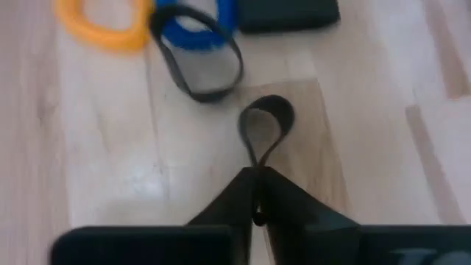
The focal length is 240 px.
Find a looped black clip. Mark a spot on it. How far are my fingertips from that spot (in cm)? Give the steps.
Where the fingertips would meet: pixel (259, 176), depth ≈ 11.0 cm
Looped black clip: pixel (213, 96), depth ≈ 12.0 cm
Ahead = object depth − fingertip depth = 12.0 − 11.0 = 1.0 cm
Right of the fingertips ≈ -2.2 cm
Down from the fingertips ≈ -3.8 cm
Distance = √(ahead² + right² + down²) = √(1.0² + (-2.2)² + (-3.8)²) = 4.5 cm
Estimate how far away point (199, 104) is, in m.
0.123
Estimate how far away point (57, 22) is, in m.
0.127
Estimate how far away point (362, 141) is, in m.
0.123
